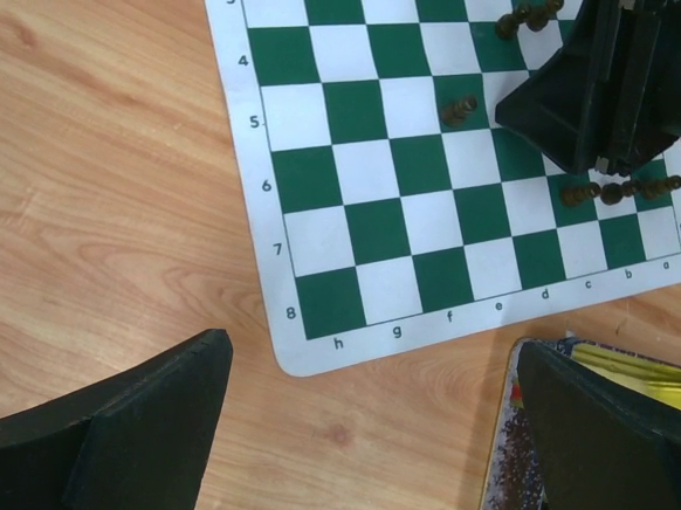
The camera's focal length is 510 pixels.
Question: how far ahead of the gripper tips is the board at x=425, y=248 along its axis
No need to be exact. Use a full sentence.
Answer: The approach depth from the fingertips to the board at x=425, y=248 is about 0.14 meters.

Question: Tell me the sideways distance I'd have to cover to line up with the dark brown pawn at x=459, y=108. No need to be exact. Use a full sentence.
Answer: Measured sideways from the fingers, the position of the dark brown pawn at x=459, y=108 is 0.05 meters to the right.

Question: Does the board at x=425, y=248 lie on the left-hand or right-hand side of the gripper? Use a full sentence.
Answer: In the photo, the board at x=425, y=248 is found to the right of the gripper.

